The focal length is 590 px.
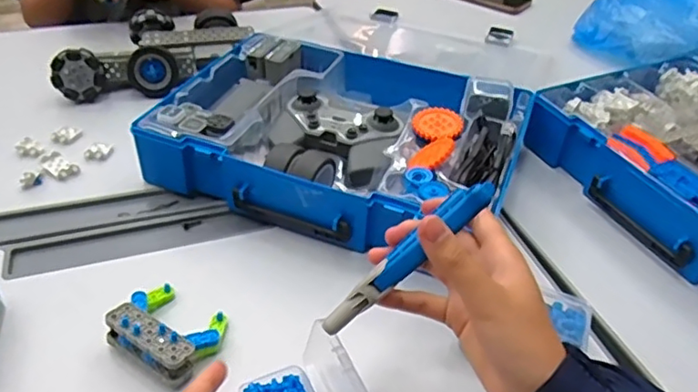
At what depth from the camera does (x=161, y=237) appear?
56.3 cm

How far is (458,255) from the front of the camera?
0.337 metres

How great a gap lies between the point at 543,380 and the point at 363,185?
1.023ft

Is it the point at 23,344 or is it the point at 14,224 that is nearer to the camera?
the point at 23,344

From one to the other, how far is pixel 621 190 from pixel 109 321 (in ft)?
1.592

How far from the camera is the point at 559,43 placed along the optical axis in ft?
3.048

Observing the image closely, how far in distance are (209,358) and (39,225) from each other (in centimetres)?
24.0

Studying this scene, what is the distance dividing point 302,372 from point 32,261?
282mm

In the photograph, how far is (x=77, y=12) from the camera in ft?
3.441

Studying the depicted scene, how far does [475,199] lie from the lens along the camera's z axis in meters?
0.349

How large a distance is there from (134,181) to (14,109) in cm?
21.9

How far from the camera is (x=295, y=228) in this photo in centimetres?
56.1

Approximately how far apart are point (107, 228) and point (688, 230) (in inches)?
21.26

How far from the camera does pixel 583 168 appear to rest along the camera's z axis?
63.9 cm

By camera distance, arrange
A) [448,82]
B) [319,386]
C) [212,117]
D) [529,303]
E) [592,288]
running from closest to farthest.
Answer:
[529,303] → [319,386] → [592,288] → [212,117] → [448,82]

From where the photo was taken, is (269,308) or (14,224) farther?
(14,224)

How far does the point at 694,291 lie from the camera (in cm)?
53.9

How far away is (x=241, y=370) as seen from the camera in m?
0.437

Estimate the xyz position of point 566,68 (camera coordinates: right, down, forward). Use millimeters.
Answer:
(323, -189, 870)

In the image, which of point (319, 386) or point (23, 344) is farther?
point (23, 344)

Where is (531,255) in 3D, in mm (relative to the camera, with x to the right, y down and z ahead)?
(175, 57, 563)

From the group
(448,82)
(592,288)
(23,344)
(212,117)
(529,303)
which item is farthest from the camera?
(448,82)

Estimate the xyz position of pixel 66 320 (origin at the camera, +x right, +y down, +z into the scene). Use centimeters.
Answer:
(-22.9, 10.1, 47.6)
